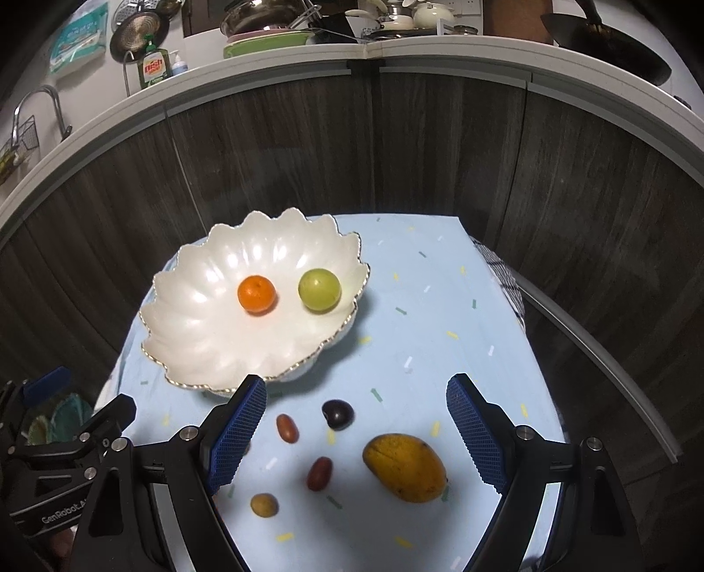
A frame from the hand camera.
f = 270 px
As far as I can tell, the yellow mango at (405, 467) is 17.6 centimetres from the camera.
The true width of the dark plum at (338, 414) is 2.6 centimetres.
The z-distance from the camera to the dark plum at (338, 414) is 22.4 centimetres.
